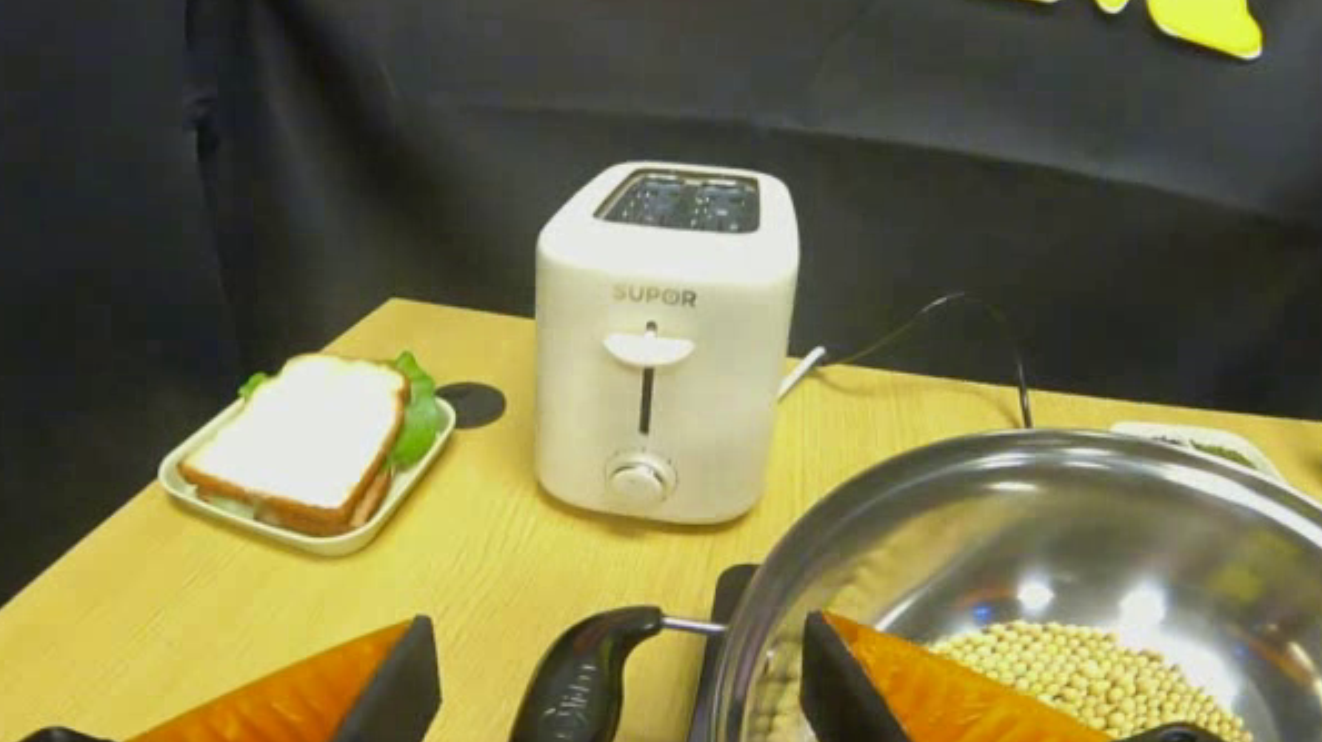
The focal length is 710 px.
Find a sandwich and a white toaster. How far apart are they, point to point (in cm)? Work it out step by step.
Sandwich: pixel (303, 458), depth ≈ 31.5 cm
White toaster: pixel (669, 252), depth ≈ 29.6 cm
Gap across the image ≈ 20.7 cm
Depth gap = 31.5 - 29.6 = 1.9 cm
Distance = sqrt(gap across the image^2 + depth gap^2) = sqrt(20.7^2 + 1.9^2) = 20.8 cm
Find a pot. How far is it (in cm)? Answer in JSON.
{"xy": [1034, 525], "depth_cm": 22.8}
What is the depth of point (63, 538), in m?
0.469
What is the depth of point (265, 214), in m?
0.617
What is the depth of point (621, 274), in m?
0.290
